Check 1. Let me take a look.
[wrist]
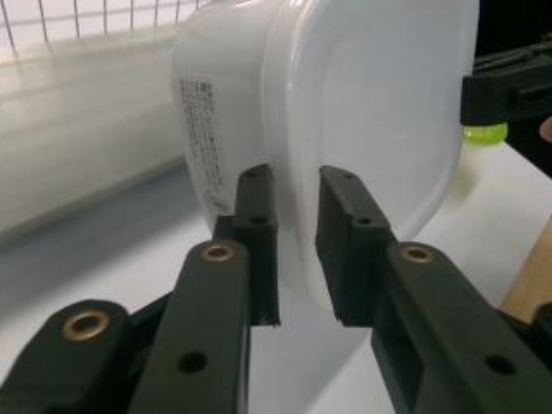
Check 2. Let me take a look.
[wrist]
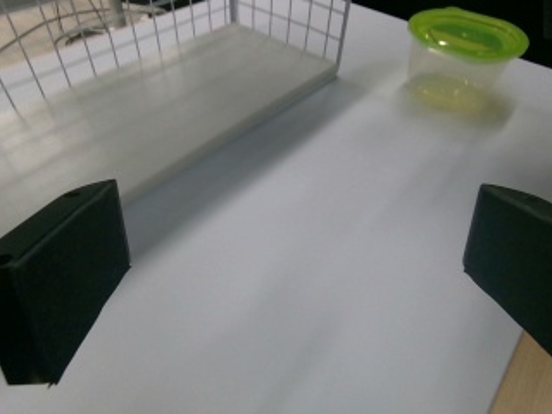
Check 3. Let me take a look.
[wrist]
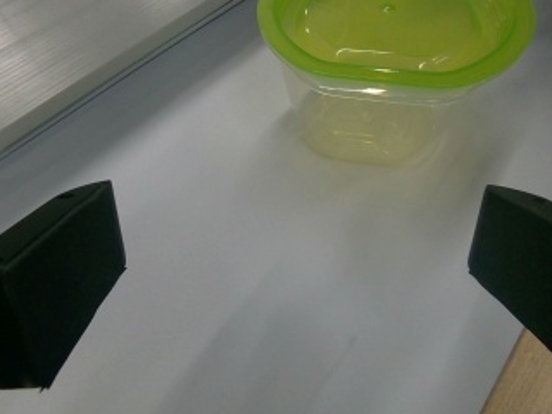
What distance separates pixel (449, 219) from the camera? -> ~16.5 cm.
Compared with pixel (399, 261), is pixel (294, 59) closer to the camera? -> Yes.
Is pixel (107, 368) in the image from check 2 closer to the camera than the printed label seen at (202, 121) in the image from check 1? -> No.
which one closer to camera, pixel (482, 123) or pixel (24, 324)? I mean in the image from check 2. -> Pixel (24, 324).
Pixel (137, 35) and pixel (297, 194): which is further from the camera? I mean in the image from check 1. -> Pixel (137, 35).
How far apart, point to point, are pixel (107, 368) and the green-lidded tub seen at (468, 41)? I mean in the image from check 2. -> ~38.5 cm.
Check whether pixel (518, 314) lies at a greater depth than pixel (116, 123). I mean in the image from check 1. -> Yes.
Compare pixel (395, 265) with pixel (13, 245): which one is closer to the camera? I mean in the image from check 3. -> Pixel (13, 245).
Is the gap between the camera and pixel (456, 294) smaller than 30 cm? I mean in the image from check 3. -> Yes.
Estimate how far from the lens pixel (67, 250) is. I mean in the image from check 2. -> ~7.1 cm.
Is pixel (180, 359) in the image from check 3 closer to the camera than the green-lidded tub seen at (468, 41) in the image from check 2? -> Yes.
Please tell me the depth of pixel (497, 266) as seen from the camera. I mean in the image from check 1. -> ~34.0 cm.
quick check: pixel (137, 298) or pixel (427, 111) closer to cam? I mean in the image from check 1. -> Pixel (427, 111).
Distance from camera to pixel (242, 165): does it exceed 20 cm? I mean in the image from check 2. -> Yes.
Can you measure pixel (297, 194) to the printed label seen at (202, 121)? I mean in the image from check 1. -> ~6.8 cm.
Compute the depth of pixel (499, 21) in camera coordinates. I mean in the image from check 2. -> ~35.9 cm.
